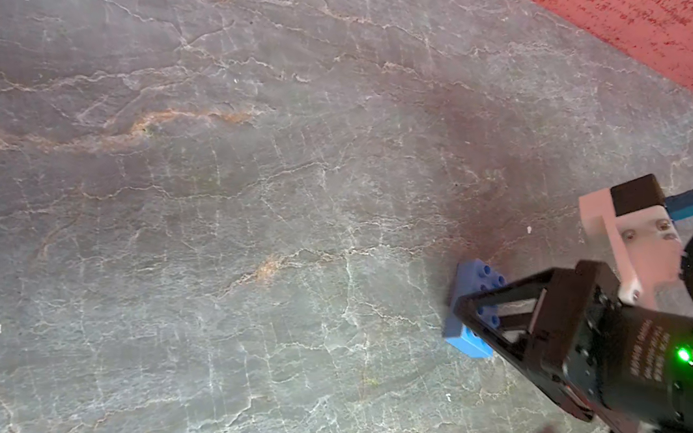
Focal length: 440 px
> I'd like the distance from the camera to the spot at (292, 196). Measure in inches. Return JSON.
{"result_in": 12}
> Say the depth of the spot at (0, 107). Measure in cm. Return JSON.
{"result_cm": 22}
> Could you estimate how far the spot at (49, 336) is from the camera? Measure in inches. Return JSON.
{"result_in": 8}
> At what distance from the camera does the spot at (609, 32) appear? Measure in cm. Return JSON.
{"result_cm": 61}
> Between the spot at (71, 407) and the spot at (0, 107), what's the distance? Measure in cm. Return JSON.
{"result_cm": 15}
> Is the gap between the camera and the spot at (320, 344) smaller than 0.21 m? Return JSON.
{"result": false}
